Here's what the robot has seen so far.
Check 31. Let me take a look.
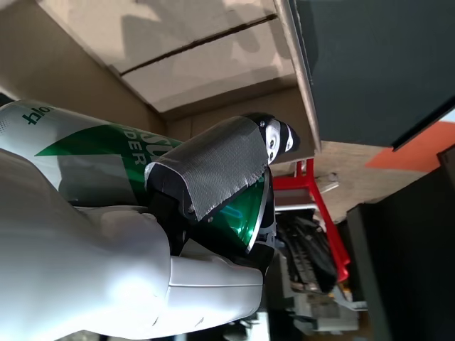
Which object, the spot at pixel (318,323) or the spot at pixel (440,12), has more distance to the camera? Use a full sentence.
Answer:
Out of the spot at pixel (318,323) and the spot at pixel (440,12), the one further from the camera is the spot at pixel (318,323).
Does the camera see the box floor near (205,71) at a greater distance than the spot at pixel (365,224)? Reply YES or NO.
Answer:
NO.
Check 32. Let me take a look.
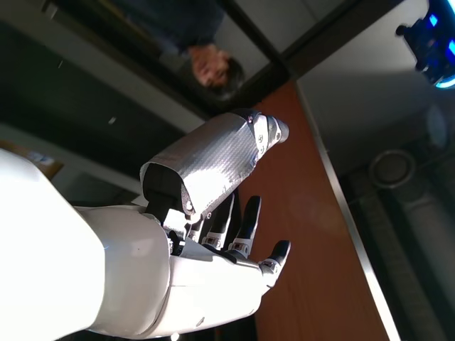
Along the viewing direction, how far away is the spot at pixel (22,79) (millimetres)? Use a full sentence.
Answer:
The photo places the spot at pixel (22,79) at a depth of 2185 millimeters.
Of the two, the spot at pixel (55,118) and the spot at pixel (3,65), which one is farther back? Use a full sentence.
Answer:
Of the spot at pixel (55,118) and the spot at pixel (3,65), the one sitting further away is the spot at pixel (55,118).
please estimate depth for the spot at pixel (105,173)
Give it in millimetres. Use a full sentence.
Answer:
The spot at pixel (105,173) sits 3022 millimeters from the camera.
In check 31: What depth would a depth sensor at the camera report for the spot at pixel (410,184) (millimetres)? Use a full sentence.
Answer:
The range from the camera to the spot at pixel (410,184) is 2002 millimeters.
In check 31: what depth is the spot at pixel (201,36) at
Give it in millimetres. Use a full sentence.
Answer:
Looking through the camera, the spot at pixel (201,36) is about 254 millimeters away.
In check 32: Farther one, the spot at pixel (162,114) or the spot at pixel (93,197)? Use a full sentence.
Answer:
Of the spot at pixel (162,114) and the spot at pixel (93,197), the more remote from the camera is the spot at pixel (93,197).
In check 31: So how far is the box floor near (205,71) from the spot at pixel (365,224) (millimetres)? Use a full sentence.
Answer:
The distance of the box floor near (205,71) from the spot at pixel (365,224) is about 2438 millimeters.
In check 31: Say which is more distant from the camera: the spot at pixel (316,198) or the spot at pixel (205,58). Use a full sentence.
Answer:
Checking the spot at pixel (316,198) against the spot at pixel (205,58), the farther from the camera turns out to be the spot at pixel (316,198).
